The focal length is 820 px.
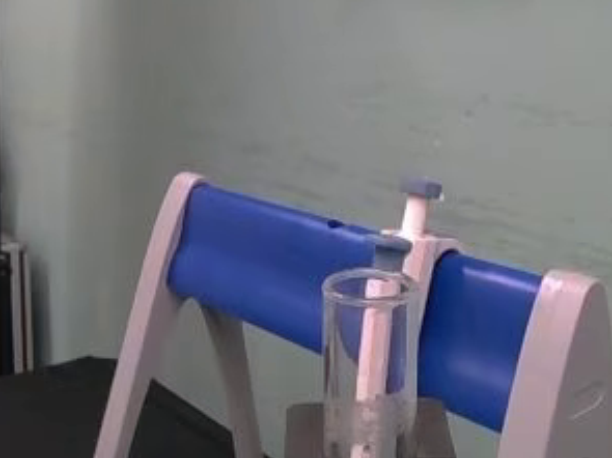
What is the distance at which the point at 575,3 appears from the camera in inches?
29.26

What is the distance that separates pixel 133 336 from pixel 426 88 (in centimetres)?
49.1

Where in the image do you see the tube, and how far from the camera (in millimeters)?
(366, 427), 156 millimeters

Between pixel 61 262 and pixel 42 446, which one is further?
pixel 61 262

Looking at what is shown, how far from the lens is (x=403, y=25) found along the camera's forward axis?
90.9 cm

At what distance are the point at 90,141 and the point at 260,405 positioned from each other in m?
0.632

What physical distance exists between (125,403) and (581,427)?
29.5cm

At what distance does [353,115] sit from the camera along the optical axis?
0.993 m

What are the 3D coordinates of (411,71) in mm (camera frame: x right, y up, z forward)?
(120, 179, 911)

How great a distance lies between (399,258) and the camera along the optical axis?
36.9 centimetres

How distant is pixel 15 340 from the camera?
182.4cm

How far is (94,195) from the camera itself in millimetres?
1570

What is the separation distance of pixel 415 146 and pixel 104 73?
759mm

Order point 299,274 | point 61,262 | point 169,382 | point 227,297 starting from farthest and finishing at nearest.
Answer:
1. point 61,262
2. point 169,382
3. point 227,297
4. point 299,274

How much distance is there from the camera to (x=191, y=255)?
0.522 m

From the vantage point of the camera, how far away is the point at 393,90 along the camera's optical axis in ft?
3.068

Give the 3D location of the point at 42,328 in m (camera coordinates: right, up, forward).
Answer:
(-0.581, -0.216, 1.843)

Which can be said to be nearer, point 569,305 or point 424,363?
point 569,305
